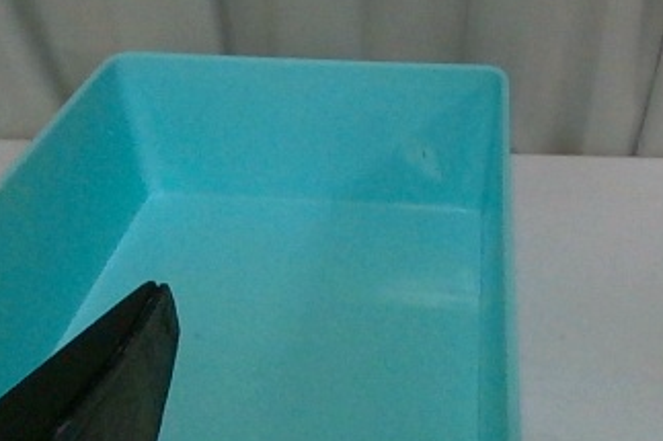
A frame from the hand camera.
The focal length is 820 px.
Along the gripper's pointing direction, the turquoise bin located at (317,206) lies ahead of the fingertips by 0.355 m.
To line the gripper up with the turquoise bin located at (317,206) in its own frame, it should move 0.074 m left and 0.247 m down.
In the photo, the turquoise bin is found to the left of the gripper.
